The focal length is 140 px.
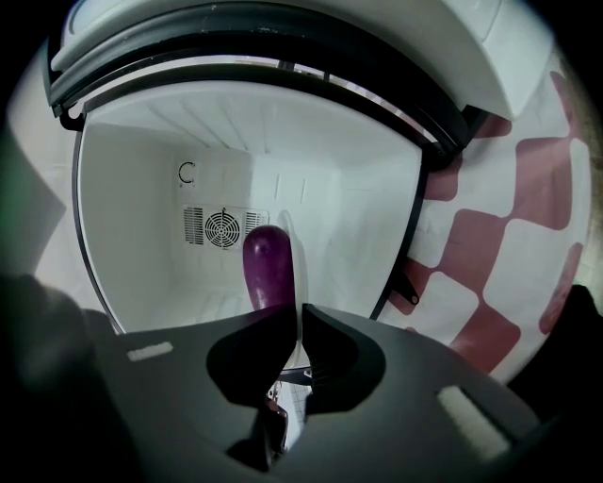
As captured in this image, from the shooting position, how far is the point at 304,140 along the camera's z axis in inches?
7.55

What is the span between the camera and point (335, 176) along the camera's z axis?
0.31m

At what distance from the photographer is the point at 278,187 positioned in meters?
0.30

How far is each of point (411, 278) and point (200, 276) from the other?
463mm

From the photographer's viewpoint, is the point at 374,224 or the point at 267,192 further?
the point at 267,192

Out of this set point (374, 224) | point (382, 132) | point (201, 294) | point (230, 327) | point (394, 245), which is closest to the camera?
point (230, 327)

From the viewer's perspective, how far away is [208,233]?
302mm

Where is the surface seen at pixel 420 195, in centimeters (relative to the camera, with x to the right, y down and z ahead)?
(16.9, -6.0, 16.4)

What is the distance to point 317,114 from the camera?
12.2 centimetres

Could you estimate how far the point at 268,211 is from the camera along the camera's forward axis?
0.32 meters

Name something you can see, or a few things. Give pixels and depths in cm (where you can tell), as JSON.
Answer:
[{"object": "purple eggplant", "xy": [266, 265], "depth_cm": 11.3}, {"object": "open white fridge", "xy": [141, 225]}]

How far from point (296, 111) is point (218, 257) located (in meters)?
0.34

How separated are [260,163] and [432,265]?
35.8cm

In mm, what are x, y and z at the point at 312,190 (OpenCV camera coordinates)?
(24, -110, 318)

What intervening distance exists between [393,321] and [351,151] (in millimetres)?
291

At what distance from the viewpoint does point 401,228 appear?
160mm

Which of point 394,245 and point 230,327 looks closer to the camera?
point 230,327

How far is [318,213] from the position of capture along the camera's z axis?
1.112 ft
